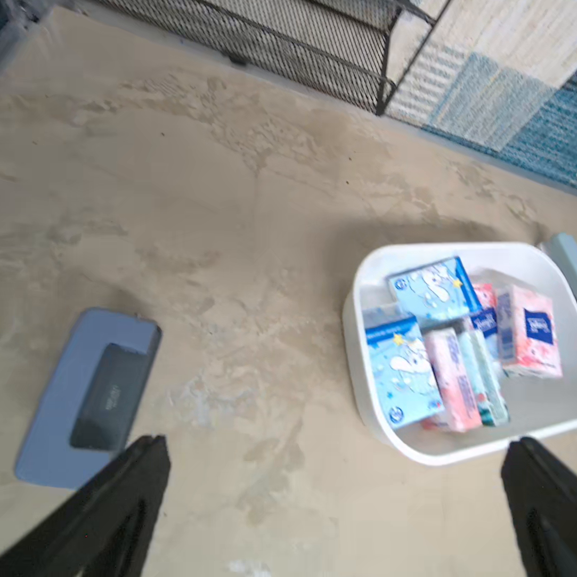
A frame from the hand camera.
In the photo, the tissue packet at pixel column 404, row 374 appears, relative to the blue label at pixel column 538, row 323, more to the left.
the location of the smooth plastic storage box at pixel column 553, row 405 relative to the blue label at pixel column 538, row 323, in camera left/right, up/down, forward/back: 1 centimeter right, 7 centimeters down and 1 centimeter back
